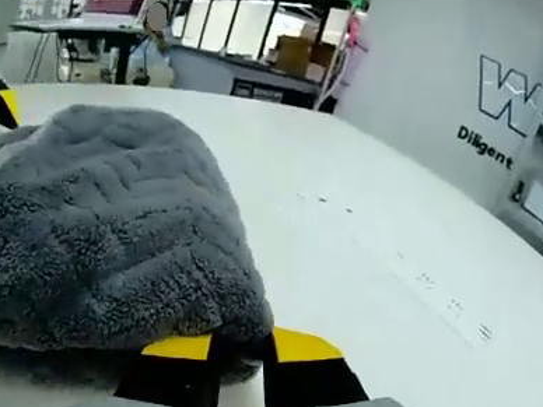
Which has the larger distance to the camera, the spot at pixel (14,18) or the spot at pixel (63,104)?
The spot at pixel (14,18)
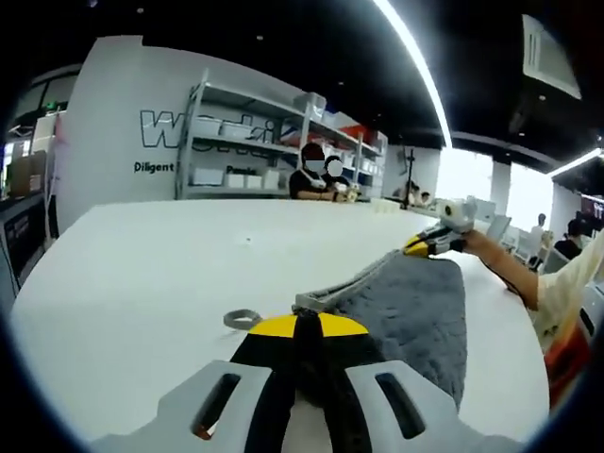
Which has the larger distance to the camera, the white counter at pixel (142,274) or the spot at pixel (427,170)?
The spot at pixel (427,170)
